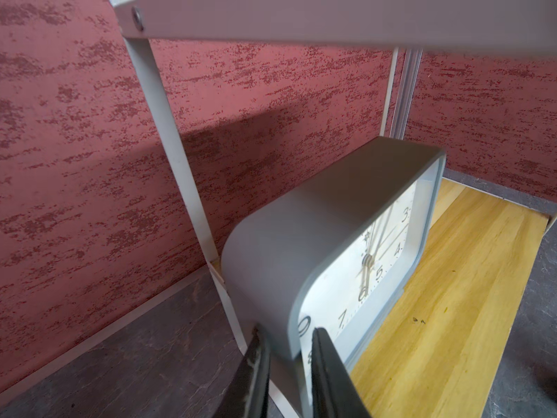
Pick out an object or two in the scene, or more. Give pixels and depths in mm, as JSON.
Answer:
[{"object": "grey clock", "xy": [320, 223], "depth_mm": 94}, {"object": "wall", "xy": [67, 162], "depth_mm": 272}]

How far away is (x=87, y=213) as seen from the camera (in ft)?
1.00

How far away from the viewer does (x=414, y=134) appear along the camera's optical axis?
735 mm

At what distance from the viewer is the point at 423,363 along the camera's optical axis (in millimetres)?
143

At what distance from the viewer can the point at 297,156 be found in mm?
514

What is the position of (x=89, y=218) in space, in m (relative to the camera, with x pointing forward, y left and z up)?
(0.308, 0.236, -0.011)

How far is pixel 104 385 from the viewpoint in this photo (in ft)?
0.98

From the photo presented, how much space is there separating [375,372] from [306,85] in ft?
1.45

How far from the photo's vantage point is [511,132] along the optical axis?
1.819 ft

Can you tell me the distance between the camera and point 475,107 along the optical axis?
0.59m

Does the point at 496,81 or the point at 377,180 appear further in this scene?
the point at 496,81

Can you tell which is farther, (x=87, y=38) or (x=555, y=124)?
(x=555, y=124)

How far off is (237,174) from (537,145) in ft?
2.32

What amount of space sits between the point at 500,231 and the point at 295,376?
25.3 centimetres

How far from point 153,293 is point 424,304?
408mm

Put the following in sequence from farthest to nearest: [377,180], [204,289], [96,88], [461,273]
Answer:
[204,289]
[96,88]
[461,273]
[377,180]

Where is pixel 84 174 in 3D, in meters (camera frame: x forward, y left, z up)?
(0.286, 0.226, 0.038)

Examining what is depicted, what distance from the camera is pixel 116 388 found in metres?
0.29
